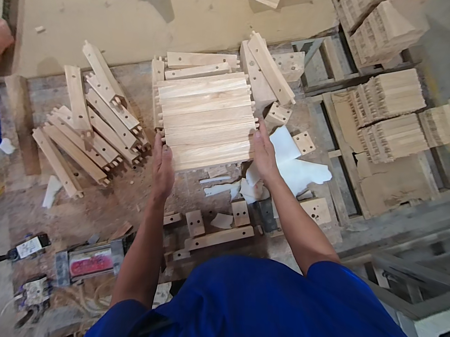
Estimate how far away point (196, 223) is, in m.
0.628
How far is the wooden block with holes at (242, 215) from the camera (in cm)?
64.7
